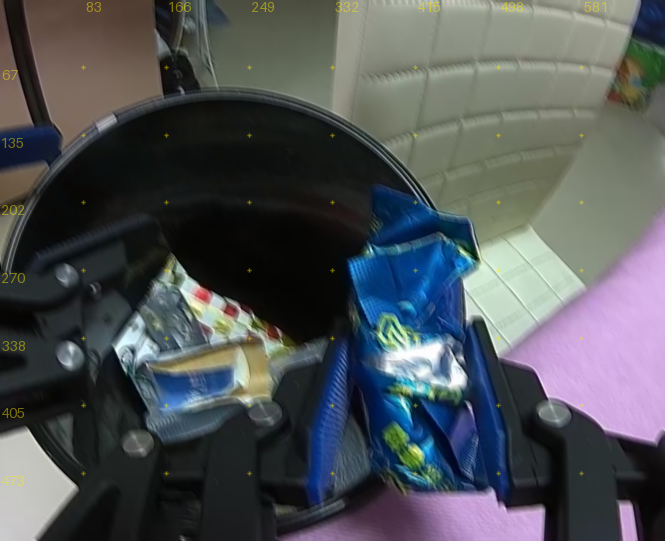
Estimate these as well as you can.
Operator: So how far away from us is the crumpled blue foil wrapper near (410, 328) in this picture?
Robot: 0.100m.
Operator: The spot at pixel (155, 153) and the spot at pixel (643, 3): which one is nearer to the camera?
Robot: The spot at pixel (155, 153).
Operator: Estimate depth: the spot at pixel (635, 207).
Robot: 1.470m.
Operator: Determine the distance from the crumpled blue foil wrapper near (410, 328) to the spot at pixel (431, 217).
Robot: 0.029m.
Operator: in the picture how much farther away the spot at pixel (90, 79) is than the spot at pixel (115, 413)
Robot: 0.732m.
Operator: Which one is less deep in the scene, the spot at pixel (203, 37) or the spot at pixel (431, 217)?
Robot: The spot at pixel (431, 217).
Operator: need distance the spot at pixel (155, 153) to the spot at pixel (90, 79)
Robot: 1.092m.
